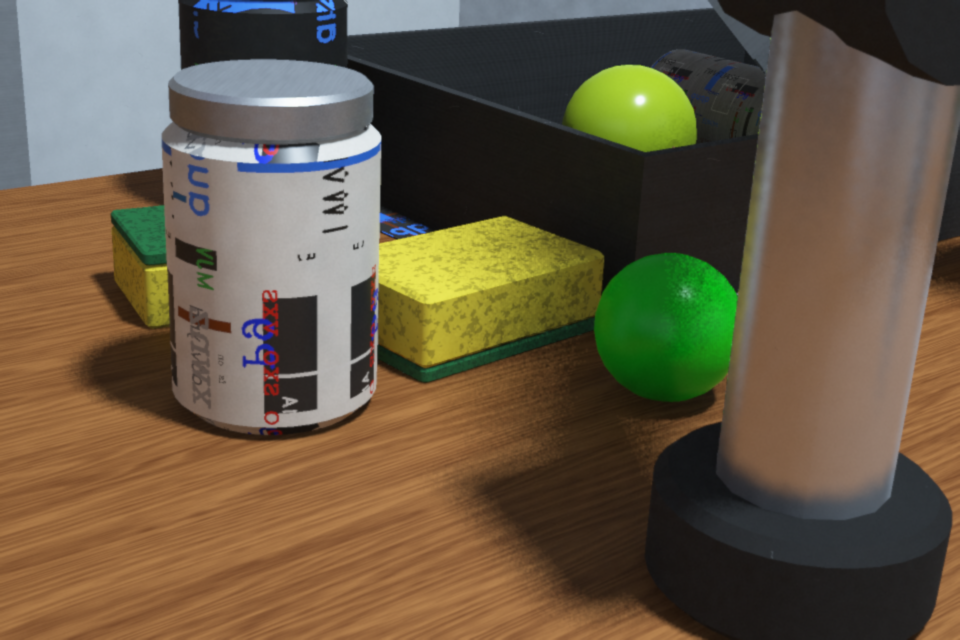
Please tell me whether the sponge located at x=481, y=296 or the point at x=320, y=242 is farther from the camera.
Options: the point at x=320, y=242 | the sponge located at x=481, y=296
Answer: the sponge located at x=481, y=296
Give the depth of the jar located at x=272, y=243 relative to the camera.
Options: 0.653 m | 0.431 m
Answer: 0.431 m
Check whether the distance from the camera to the ball located at x=666, y=327 exceeds 0.3 m.
Options: Yes | No
Answer: Yes
Who is nearer to the camera, the point at x=331, y=196 or the point at x=158, y=331?
Options: the point at x=158, y=331 | the point at x=331, y=196
Answer: the point at x=331, y=196
